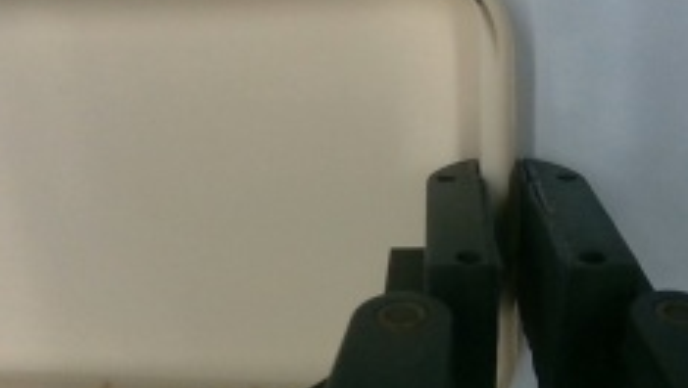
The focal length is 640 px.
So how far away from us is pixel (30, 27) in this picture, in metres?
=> 0.126 metres or so.
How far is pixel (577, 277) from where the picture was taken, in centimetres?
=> Roughly 6.8 centimetres.
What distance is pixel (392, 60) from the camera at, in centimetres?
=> It's roughly 10.3 centimetres from the lens.
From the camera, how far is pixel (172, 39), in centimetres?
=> 11.9 centimetres.
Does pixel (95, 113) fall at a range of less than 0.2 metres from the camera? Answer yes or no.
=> yes
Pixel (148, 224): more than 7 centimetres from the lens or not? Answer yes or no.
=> yes
